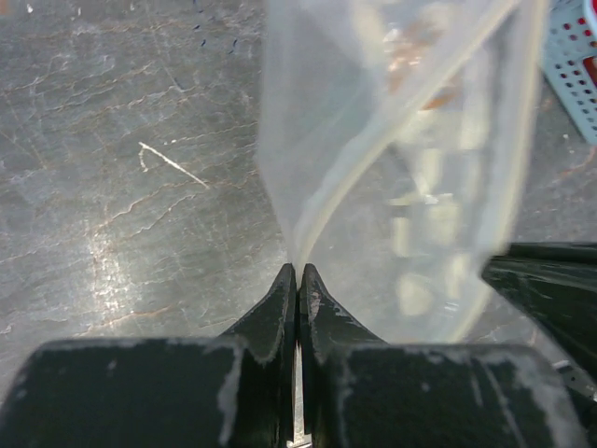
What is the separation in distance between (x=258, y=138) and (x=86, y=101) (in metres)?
0.14

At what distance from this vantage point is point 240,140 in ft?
1.11

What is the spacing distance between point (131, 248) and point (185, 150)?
9.8cm

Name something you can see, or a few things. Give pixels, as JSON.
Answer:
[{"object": "whitish zipper", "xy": [358, 166]}]

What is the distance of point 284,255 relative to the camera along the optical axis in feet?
1.20

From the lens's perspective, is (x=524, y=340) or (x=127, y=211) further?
(x=524, y=340)

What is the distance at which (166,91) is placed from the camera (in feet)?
1.02

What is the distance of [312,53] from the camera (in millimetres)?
350

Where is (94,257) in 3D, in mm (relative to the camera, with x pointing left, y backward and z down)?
(179, -308, 29)

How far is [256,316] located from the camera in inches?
3.62

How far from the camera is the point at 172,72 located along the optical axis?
312 millimetres

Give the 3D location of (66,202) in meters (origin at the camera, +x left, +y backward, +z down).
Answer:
(0.196, -0.297, -0.017)

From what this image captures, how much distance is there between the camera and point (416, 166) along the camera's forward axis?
408 millimetres

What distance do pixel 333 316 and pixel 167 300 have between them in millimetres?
279

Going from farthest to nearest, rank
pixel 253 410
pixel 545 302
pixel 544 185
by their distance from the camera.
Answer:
pixel 544 185
pixel 545 302
pixel 253 410

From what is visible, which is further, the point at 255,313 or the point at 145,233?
the point at 145,233

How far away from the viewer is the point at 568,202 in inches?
19.51

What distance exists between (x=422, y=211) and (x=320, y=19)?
0.23 m
